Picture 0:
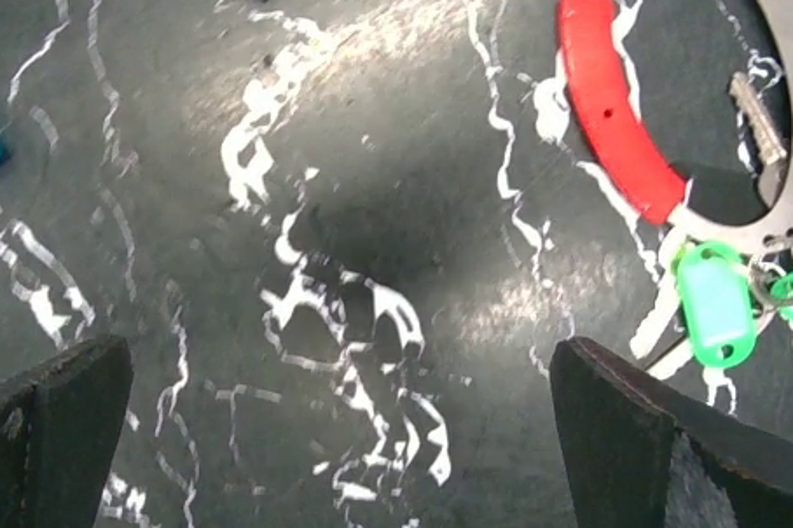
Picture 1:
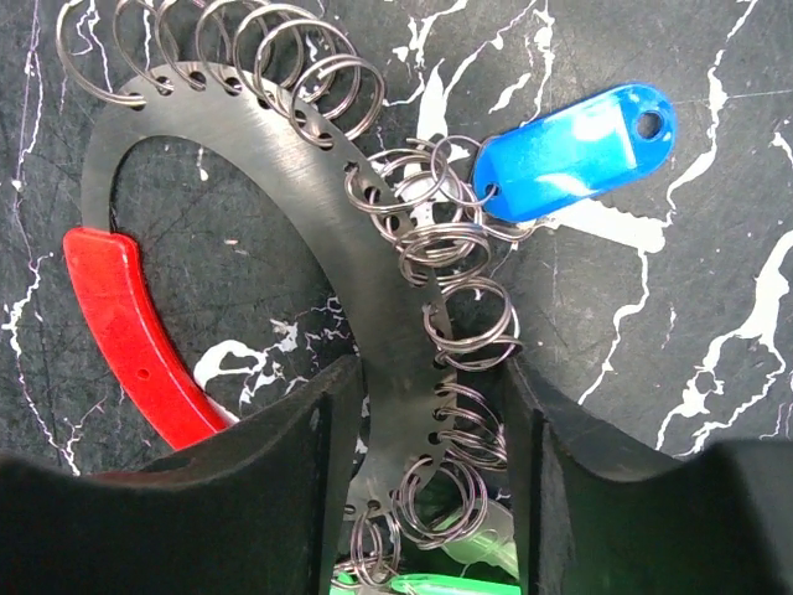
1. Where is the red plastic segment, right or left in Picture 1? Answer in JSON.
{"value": "left"}
